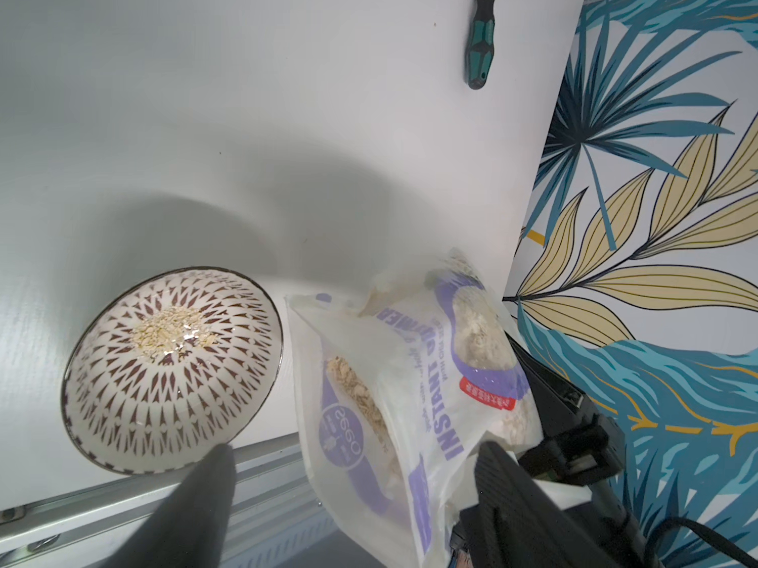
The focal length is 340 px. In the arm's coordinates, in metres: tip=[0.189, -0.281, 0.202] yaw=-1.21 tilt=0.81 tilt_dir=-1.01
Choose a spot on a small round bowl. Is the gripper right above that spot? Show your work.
Small round bowl: at (174, 364)
Going straight down, the gripper lands at: (159, 291)
Error right in the image ≈ 0.003 m
Error up in the image ≈ -0.052 m
Image right, in the arm's axes = (cos(yaw), sin(yaw)) = (cos(-1.21), sin(-1.21)) = (0.353, -0.936)
Image up, in the arm's axes = (-sin(yaw), cos(yaw)) = (0.936, 0.353)
Move = error right × image right + error up × image up = 0.003 × (0.353, -0.936) + (-0.052) × (0.936, 0.353) = (-0.048, -0.021) m
New position = tip + move = (0.189, -0.281) + (-0.048, -0.021) = (0.141, -0.302) m
Distance to move = √((-0.048)² + (-0.021)²) = 0.052 m
Lined up (within 0.02 m)? 0.052 ≥ 0.02, so no
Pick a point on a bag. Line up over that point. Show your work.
Bag: at (410, 381)
Going straight down, the gripper lands at: (159, 291)
Error right in the image ≈ 0.055 m
Error up in the image ≈ -0.016 m
Image right, in the arm's axes = (cos(yaw), sin(yaw)) = (cos(-1.21), sin(-1.21)) = (0.353, -0.936)
Image up, in the arm's axes = (-sin(yaw), cos(yaw)) = (0.936, 0.353)
Move = error right × image right + error up × image up = 0.055 × (0.353, -0.936) + (-0.016) × (0.936, 0.353) = (0.004, -0.057) m
New position = tip + move = (0.189, -0.281) + (0.004, -0.057) = (0.193, -0.338) m
Distance to move = √(0.004² + (-0.057)²) = 0.057 m
Already lined up (within 0.02 m)? 0.057 ≥ 0.02, so no
